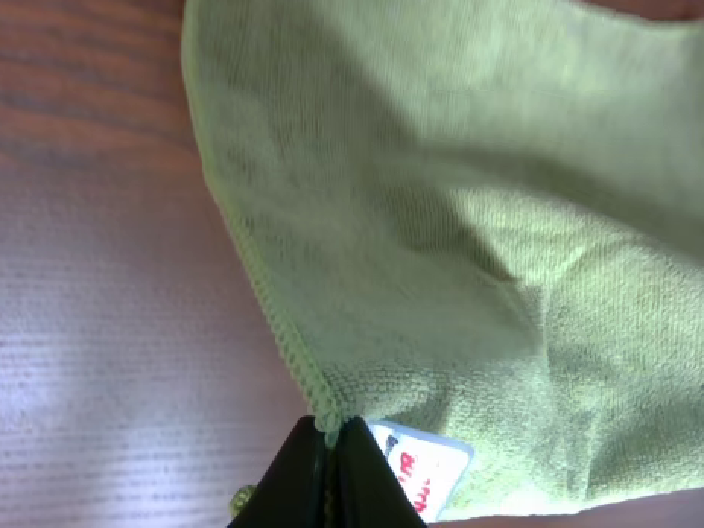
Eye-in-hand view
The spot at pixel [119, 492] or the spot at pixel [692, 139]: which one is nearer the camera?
spot at pixel [119, 492]
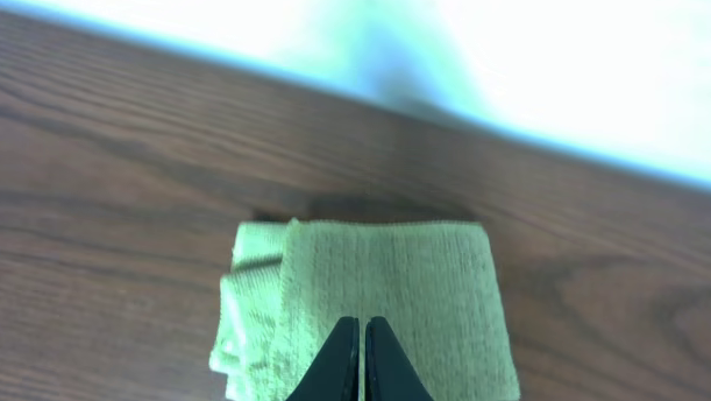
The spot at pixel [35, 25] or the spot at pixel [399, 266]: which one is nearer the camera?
spot at pixel [399, 266]
